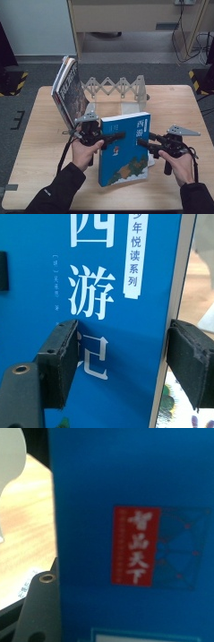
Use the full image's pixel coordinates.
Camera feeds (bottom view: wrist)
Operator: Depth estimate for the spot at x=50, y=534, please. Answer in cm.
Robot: About 37.1 centimetres
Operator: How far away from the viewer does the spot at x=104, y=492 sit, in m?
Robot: About 0.043 metres
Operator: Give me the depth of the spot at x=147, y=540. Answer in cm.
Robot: About 4.6 centimetres
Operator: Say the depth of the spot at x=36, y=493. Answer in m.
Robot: About 0.447 metres
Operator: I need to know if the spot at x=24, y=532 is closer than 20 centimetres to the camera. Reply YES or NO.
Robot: NO
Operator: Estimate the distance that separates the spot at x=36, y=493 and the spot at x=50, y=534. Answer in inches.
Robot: About 5.3 inches
